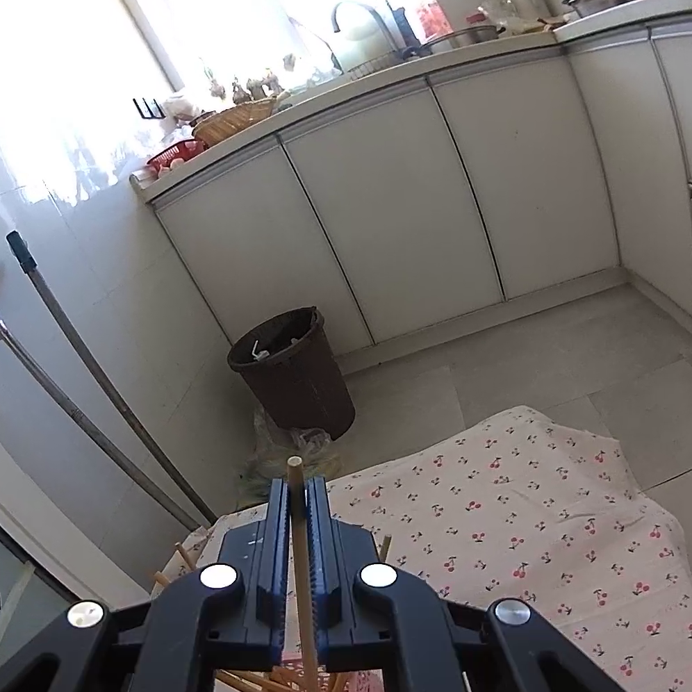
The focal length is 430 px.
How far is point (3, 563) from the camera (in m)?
0.366
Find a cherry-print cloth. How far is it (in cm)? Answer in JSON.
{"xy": [528, 506], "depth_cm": 39.2}
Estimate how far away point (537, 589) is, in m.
0.318
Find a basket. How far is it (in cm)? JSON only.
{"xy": [215, 127], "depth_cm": 101.3}
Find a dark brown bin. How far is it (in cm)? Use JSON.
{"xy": [297, 381], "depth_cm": 98.9}
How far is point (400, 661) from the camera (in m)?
0.052
